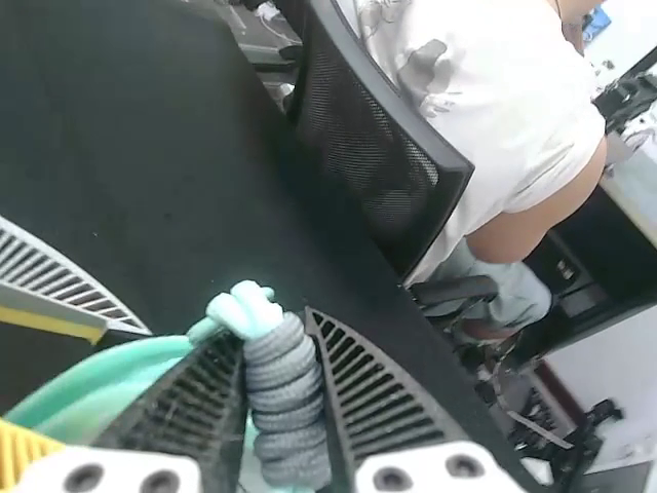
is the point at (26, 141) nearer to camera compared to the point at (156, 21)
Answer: yes
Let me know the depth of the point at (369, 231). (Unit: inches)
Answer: 21.7 in
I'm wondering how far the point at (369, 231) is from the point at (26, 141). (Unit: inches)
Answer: 13.8 in
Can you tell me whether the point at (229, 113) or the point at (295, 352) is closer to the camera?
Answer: the point at (295, 352)
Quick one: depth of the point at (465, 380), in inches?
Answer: 19.8 in
